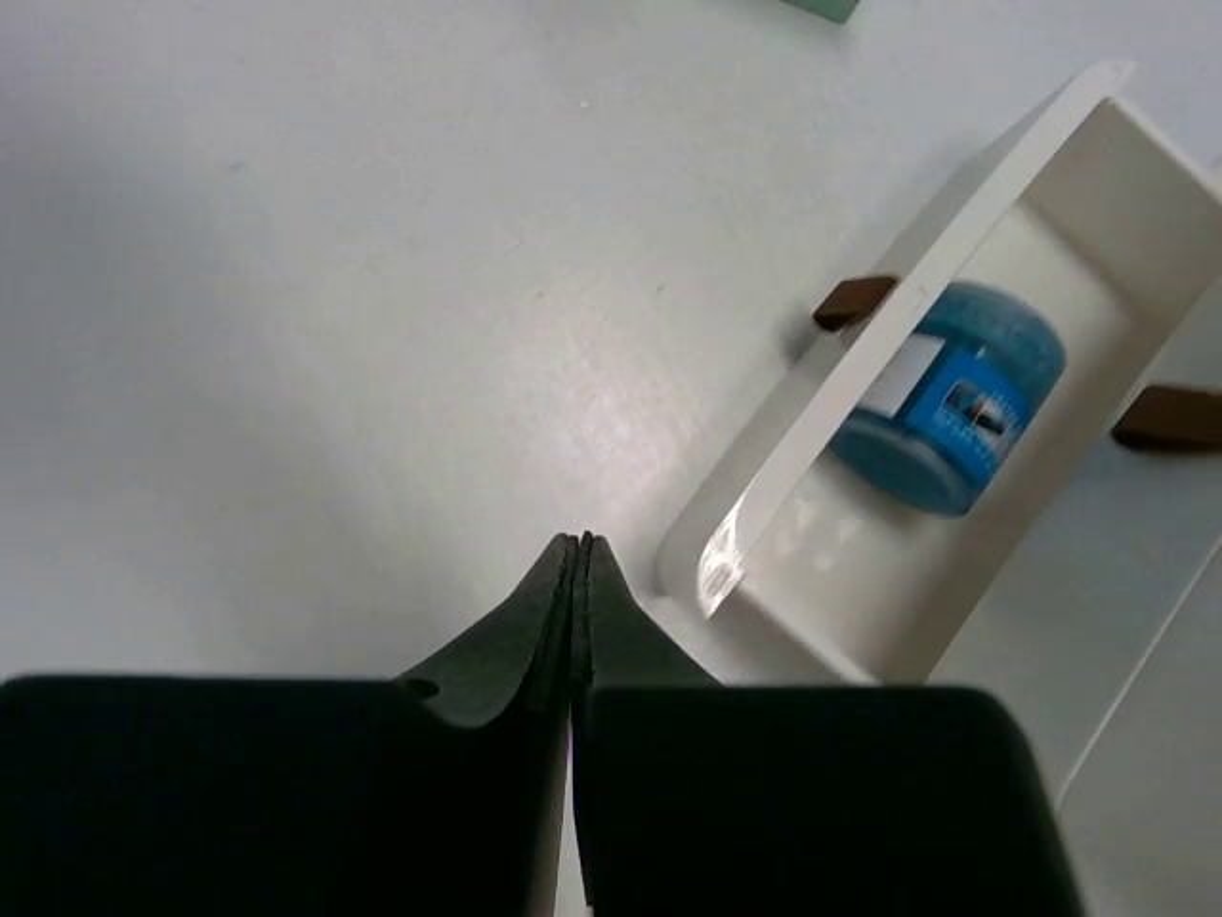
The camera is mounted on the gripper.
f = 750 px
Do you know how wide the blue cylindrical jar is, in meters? 0.054 m
